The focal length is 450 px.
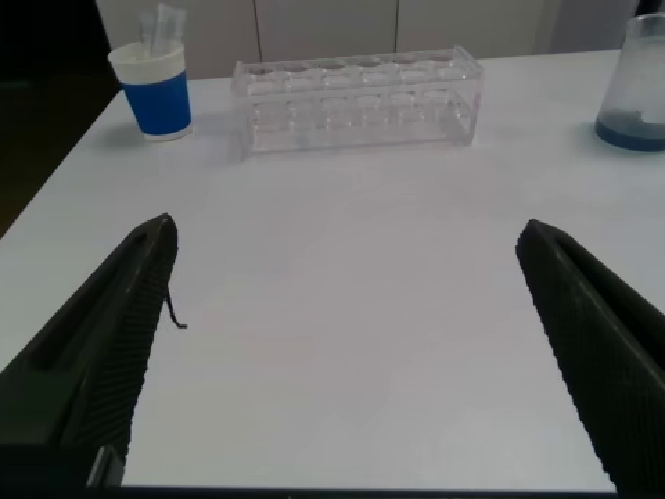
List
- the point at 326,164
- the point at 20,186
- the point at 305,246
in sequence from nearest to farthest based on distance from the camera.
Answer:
1. the point at 305,246
2. the point at 326,164
3. the point at 20,186

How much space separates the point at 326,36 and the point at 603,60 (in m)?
0.832

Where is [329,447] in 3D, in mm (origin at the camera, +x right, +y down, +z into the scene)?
(-2, 102, 231)

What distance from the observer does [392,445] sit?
9.13 inches

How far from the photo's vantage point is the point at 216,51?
1.231 metres

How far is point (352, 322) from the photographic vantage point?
29.2 centimetres

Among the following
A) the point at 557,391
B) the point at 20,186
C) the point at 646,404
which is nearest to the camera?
the point at 646,404

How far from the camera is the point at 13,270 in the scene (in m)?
0.335

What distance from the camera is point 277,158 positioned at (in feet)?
1.485

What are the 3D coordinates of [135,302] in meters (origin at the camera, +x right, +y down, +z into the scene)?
(-0.040, 0.011, 0.088)

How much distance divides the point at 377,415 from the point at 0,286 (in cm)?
29.4

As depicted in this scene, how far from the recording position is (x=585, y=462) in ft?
0.738

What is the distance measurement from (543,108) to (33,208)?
545 millimetres

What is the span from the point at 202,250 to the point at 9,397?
0.290 m

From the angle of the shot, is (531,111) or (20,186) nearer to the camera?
(531,111)

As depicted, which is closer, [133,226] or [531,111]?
[133,226]

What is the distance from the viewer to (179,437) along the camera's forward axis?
23.6 cm

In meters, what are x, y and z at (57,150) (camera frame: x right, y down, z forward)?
(-1.390, -0.501, 2.168)

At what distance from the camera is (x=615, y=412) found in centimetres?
8.3

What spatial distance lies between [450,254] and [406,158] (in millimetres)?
141

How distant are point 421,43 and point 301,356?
1.217m

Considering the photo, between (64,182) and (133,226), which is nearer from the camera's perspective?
(133,226)

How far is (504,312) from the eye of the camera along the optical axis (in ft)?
0.970
